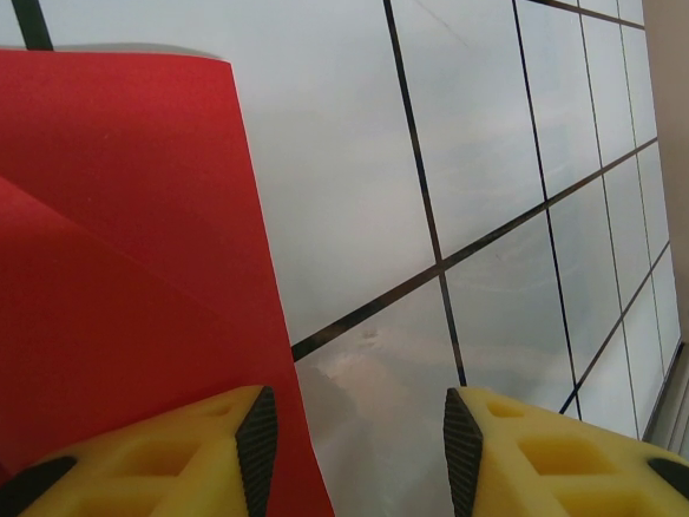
Query: Sideways move to line up with the red paper at 128,299, please. (in cm) Tell me briefly.
Result: About 4.1cm to the left, I think.
Query: What distance separates the red paper at 128,299 from the camera, in cm? Tell me briefly.
Result: Close to 8.2cm.
Query: What is the up/down distance the TCP must travel in the tool frame to align with the red paper at 128,299, in cm? Tell me briefly.
Result: Should be 2.6cm up.
